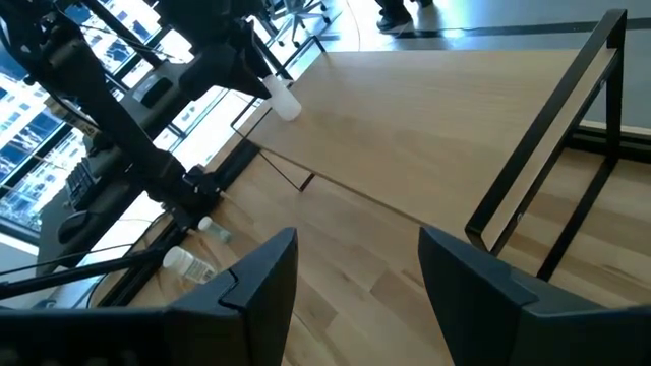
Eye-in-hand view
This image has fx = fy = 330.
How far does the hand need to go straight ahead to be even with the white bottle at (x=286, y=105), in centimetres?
36.1 cm
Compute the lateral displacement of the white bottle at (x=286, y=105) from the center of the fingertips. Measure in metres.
left 0.075 m
